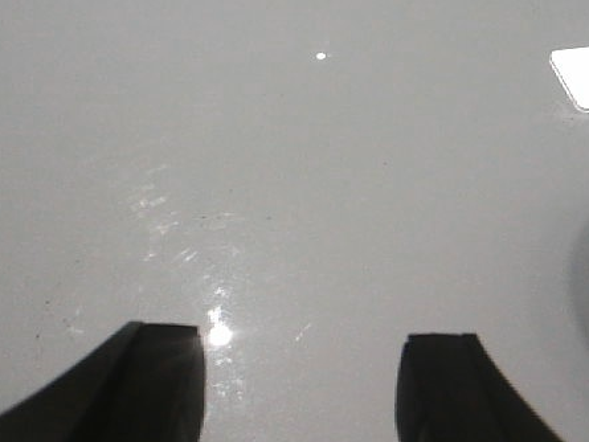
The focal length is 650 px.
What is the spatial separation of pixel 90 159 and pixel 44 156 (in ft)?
0.103

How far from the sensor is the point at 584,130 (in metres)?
0.433

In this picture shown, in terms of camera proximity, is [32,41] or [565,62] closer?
[565,62]

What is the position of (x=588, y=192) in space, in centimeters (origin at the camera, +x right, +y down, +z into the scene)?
(18.1, -1.7, 39.8)

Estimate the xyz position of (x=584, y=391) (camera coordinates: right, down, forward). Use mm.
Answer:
(142, 83, 317)

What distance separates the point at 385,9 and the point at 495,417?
0.486 meters

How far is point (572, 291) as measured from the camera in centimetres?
35.2

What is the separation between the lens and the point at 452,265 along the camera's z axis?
367 mm

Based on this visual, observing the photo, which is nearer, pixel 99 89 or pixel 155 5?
pixel 99 89

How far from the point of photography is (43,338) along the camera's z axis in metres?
0.346

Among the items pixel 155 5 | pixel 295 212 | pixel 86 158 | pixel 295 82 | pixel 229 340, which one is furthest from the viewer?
pixel 155 5

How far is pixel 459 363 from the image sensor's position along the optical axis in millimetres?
102

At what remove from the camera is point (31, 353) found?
1.115 feet

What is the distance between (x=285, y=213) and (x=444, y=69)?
17.9cm

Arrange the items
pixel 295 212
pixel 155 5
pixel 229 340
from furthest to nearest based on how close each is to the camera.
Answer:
pixel 155 5 → pixel 295 212 → pixel 229 340

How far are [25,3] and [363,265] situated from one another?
382 millimetres

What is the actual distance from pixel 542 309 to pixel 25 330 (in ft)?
0.903

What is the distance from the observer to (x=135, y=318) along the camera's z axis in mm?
351

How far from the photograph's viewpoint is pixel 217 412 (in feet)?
1.036

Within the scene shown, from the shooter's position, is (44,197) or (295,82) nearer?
(44,197)

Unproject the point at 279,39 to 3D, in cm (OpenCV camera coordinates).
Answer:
(-1.1, -14.2, 50.9)

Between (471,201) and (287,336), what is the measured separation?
145mm

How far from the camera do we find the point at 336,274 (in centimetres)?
36.5
